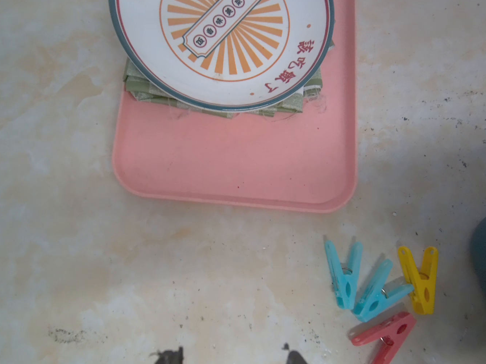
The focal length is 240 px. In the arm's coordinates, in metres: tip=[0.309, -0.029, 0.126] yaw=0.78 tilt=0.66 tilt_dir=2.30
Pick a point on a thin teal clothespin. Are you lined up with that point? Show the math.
Thin teal clothespin: pixel (344, 282)
Where the gripper would land if lowered vertically: (217, 309)
Offset right in the image ≈ 0.107 m
Offset up in the image ≈ 0.022 m
Image right, in the arm's axes = (cos(yaw), sin(yaw)) = (cos(0.78), sin(0.78)) = (0.711, 0.703)
Image up, in the arm's axes = (-sin(yaw), cos(yaw)) = (-0.703, 0.711)
Move = offset right × image right + offset up × image up = 0.107 × (0.711, 0.703) + 0.022 × (-0.703, 0.711) = (0.061, 0.091) m
Target = tip + move = (0.309, -0.029) + (0.061, 0.091) = (0.370, 0.062) m
Length of the move = √(0.061² + 0.091²) = 0.110 m
Lined up (within 0.02 m)? 0.110 ≥ 0.02, so no
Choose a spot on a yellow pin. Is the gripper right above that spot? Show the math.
Yellow pin: pixel (422, 278)
Where the gripper would land if lowered vertically: (217, 309)
Offset right in the image ≈ 0.177 m
Offset up in the image ≈ 0.024 m
Image right, in the arm's axes = (cos(yaw), sin(yaw)) = (cos(0.78), sin(0.78)) = (0.711, 0.703)
Image up, in the arm's axes = (-sin(yaw), cos(yaw)) = (-0.703, 0.711)
Move = offset right × image right + offset up × image up = 0.177 × (0.711, 0.703) + 0.024 × (-0.703, 0.711) = (0.109, 0.141) m
Target = tip + move = (0.309, -0.029) + (0.109, 0.141) = (0.418, 0.112) m
Length of the move = √(0.109² + 0.141²) = 0.178 m
Lined up (within 0.02 m)? 0.178 ≥ 0.02, so no
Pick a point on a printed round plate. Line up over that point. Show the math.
Printed round plate: pixel (231, 49)
Where the gripper would land if lowered vertically: (217, 309)
Offset right in the image ≈ 0.012 m
Offset up in the image ≈ 0.219 m
Image right, in the arm's axes = (cos(yaw), sin(yaw)) = (cos(0.78), sin(0.78)) = (0.711, 0.703)
Image up, in the arm's axes = (-sin(yaw), cos(yaw)) = (-0.703, 0.711)
Move = offset right × image right + offset up × image up = 0.012 × (0.711, 0.703) + 0.219 × (-0.703, 0.711) = (-0.145, 0.164) m
Target = tip + move = (0.309, -0.029) + (-0.145, 0.164) = (0.164, 0.135) m
Length of the move = √((-0.145)² + 0.164²) = 0.219 m
Lined up to begin with (within 0.02 m)? 0.219 ≥ 0.02, so no
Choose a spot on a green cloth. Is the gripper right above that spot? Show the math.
Green cloth: pixel (144, 90)
Where the gripper would land if lowered vertically: (217, 309)
Offset right in the image ≈ -0.066 m
Offset up in the image ≈ 0.178 m
Image right, in the arm's axes = (cos(yaw), sin(yaw)) = (cos(0.78), sin(0.78)) = (0.711, 0.703)
Image up, in the arm's axes = (-sin(yaw), cos(yaw)) = (-0.703, 0.711)
Move = offset right × image right + offset up × image up = -0.066 × (0.711, 0.703) + 0.178 × (-0.703, 0.711) = (-0.172, 0.080) m
Target = tip + move = (0.309, -0.029) + (-0.172, 0.080) = (0.137, 0.051) m
Length of the move = √((-0.172)² + 0.080²) = 0.190 m
Lined up (within 0.02 m)? 0.190 ≥ 0.02, so no
